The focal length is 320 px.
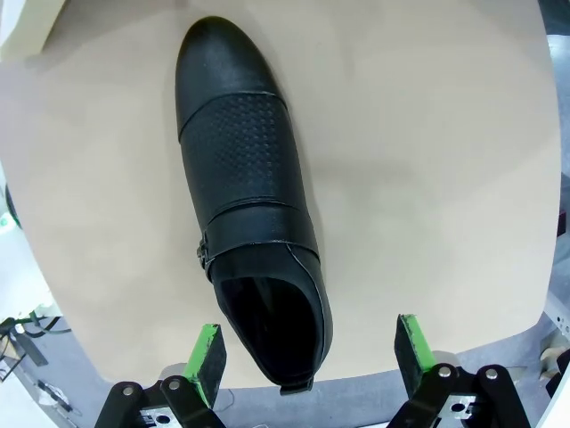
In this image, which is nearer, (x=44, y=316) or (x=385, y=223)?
(x=385, y=223)

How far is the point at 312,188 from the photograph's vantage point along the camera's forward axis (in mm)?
250

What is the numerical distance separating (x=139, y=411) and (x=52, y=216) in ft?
1.06

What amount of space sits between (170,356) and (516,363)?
73.79 inches

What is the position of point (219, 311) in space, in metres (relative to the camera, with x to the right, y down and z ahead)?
(-0.057, 0.087, 0.314)

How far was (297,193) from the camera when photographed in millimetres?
204

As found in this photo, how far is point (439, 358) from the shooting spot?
0.09 meters

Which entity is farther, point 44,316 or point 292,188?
point 44,316

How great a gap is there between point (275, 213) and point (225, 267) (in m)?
0.04

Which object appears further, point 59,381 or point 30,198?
point 59,381

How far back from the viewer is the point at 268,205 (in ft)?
0.63

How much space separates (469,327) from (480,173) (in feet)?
0.51

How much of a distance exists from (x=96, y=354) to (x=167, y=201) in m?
0.28

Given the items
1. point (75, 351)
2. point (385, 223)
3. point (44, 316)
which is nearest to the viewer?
point (385, 223)

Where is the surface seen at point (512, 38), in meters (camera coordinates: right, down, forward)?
(0.183, -0.144, 0.172)

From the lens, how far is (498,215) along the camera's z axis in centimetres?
22.8

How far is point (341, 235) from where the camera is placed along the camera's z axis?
10.27 inches

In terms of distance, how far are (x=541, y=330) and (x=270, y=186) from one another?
1851mm

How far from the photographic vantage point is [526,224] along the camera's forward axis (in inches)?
8.83

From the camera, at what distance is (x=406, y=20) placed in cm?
18.8

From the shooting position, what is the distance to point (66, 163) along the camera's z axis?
0.28 metres

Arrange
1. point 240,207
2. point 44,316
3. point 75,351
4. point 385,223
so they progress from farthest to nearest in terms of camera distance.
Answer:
point 75,351 > point 44,316 > point 385,223 > point 240,207

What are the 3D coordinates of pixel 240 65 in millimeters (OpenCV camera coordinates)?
(-24, -107, 200)
